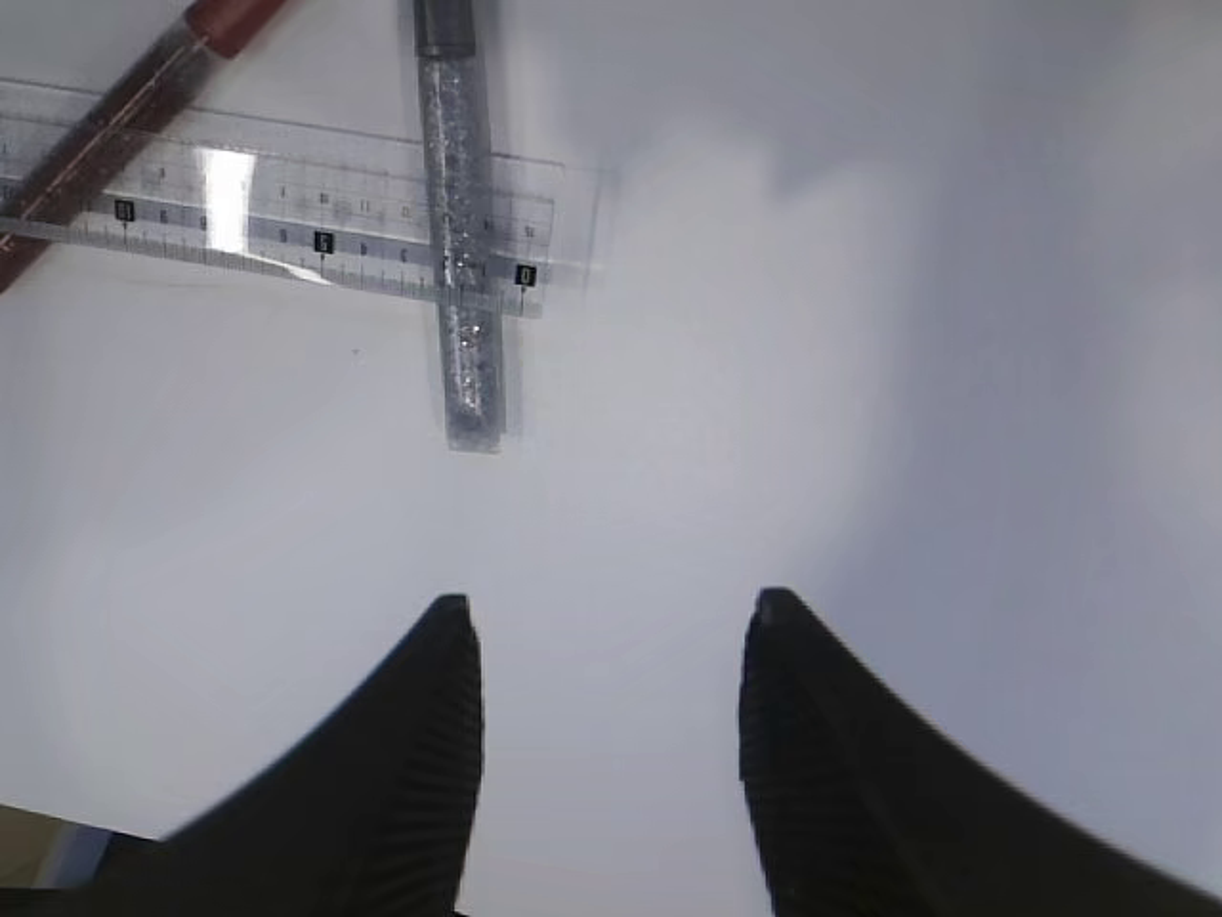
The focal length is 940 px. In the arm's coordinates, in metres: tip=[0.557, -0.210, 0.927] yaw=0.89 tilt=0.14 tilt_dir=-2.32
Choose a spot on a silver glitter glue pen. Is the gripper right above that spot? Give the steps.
Silver glitter glue pen: at (451, 77)
Spot straight below the gripper: (669, 317)
Gap right in the picture ≈ -0.052 m
Gap up in the picture ≈ 0.057 m
Picture right, in the arm's axes = (cos(yaw), sin(yaw)) = (cos(0.89), sin(0.89)) = (0.629, 0.777)
Picture up, in the arm's axes = (-sin(yaw), cos(yaw)) = (-0.777, 0.629)
Move = gap right * picture right + gap up * picture up = -0.052 * (0.629, 0.777) + 0.057 * (-0.777, 0.629) = (-0.077, -0.005) m
Target = tip + move = (0.557, -0.210) + (-0.077, -0.005) = (0.480, -0.215) m
Distance to move = sqrt((-0.077)^2 + (-0.005)^2) = 0.077 m
Lined up (within 0.02 m)? 0.077 >= 0.02, so no
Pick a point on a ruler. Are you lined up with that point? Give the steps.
Ruler: at (231, 191)
Spot straight below the gripper: (669, 317)
Gap right in the picture ≈ -0.107 m
Gap up in the picture ≈ 0.030 m
Picture right, in the arm's axes = (cos(yaw), sin(yaw)) = (cos(0.89), sin(0.89)) = (0.629, 0.777)
Picture up, in the arm's axes = (-sin(yaw), cos(yaw)) = (-0.777, 0.629)
Move = gap right * picture right + gap up * picture up = -0.107 * (0.629, 0.777) + 0.030 * (-0.777, 0.629) = (-0.091, -0.064) m
Target = tip + move = (0.557, -0.210) + (-0.091, -0.064) = (0.466, -0.274) m
Distance to move = sqrt((-0.091)^2 + (-0.064)^2) = 0.111 m
Lined up (within 0.02 m)? 0.111 >= 0.02, so no
